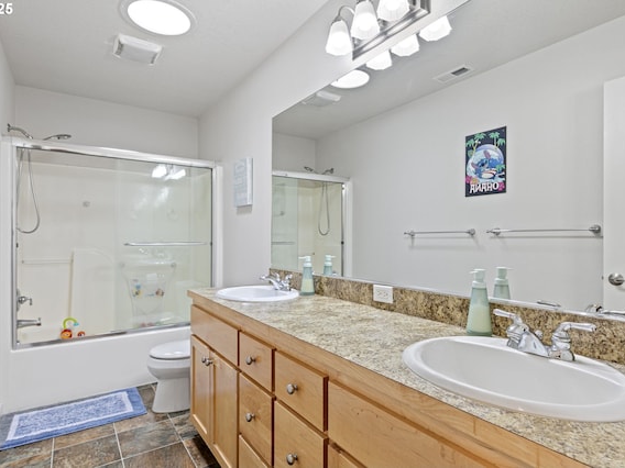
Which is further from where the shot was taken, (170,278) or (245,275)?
(170,278)

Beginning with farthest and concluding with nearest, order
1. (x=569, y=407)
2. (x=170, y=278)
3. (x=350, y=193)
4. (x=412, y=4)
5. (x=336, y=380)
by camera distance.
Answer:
(x=170, y=278)
(x=350, y=193)
(x=412, y=4)
(x=336, y=380)
(x=569, y=407)

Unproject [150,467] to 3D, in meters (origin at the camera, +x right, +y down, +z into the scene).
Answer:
(-0.79, 1.14, 1.79)

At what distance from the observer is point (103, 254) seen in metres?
3.18

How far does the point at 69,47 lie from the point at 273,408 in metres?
2.59

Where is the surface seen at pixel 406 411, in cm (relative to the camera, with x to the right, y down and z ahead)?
(19, 37, 75)

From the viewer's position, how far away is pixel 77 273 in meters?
3.21

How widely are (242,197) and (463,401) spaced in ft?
7.52

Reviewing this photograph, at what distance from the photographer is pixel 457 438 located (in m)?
0.65

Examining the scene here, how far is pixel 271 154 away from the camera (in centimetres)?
240

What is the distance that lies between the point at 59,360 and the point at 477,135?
2.88 metres

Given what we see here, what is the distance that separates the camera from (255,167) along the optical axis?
2.59 m

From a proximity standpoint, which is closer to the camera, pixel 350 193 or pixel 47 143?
pixel 350 193

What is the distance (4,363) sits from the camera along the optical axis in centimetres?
233

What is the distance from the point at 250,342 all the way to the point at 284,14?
1776 mm

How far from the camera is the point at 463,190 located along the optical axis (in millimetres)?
1316

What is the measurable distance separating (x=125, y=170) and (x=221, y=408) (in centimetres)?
234

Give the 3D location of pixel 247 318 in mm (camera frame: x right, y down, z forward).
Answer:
(-255, 328, 1420)

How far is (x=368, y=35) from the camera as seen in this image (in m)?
1.64

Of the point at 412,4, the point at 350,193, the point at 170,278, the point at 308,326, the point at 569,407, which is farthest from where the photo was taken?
the point at 170,278

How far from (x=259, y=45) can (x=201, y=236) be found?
1.69 metres

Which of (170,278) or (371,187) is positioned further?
(170,278)

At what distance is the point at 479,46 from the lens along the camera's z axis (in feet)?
4.20
